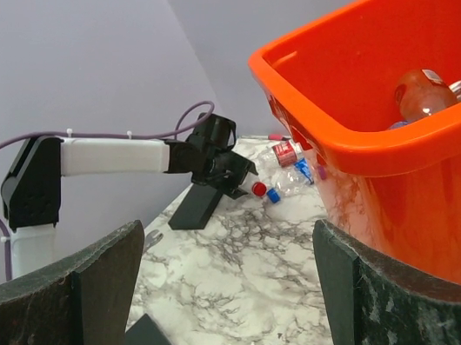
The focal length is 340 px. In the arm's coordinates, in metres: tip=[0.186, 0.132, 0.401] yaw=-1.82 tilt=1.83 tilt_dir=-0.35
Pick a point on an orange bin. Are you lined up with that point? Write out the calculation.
Orange bin: pixel (435, 178)
Spot straight below the gripper: below the image
Offset right in the image ~ 0.107 m
Offset up in the image ~ 0.051 m
Image right, in the arm's axes = (cos(yaw), sin(yaw)) = (cos(-1.82), sin(-1.82)) = (-0.247, -0.969)
Image up, in the arm's axes = (-sin(yaw), cos(yaw)) = (0.969, -0.247)
Move = offset right * image right + offset up * image up = 0.107 * (-0.247, -0.969) + 0.051 * (0.969, -0.247) = (0.023, -0.116) m
Goal = tip + move = (0.186, 0.132) + (0.023, -0.116) = (0.209, 0.016) m
Distance to move = sqrt(0.023**2 + (-0.116)**2) = 0.118 m
Lined up (within 0.02 m)? 0.118 >= 0.02, so no
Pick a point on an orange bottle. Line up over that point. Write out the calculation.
Orange bottle: pixel (422, 94)
Spot straight below the gripper: below the image
Offset right in the image ~ 0.188 m
Offset up in the image ~ 0.272 m
Image right, in the arm's axes = (cos(yaw), sin(yaw)) = (cos(-1.82), sin(-1.82)) = (-0.247, -0.969)
Image up, in the arm's axes = (-sin(yaw), cos(yaw)) = (0.969, -0.247)
Move = offset right * image right + offset up * image up = 0.188 * (-0.247, -0.969) + 0.272 * (0.969, -0.247) = (0.217, -0.249) m
Goal = tip + move = (0.186, 0.132) + (0.217, -0.249) = (0.403, -0.117) m
Distance to move = sqrt(0.217**2 + (-0.249)**2) = 0.330 m
Lined up before the move (within 0.02 m)? 0.330 >= 0.02, so no
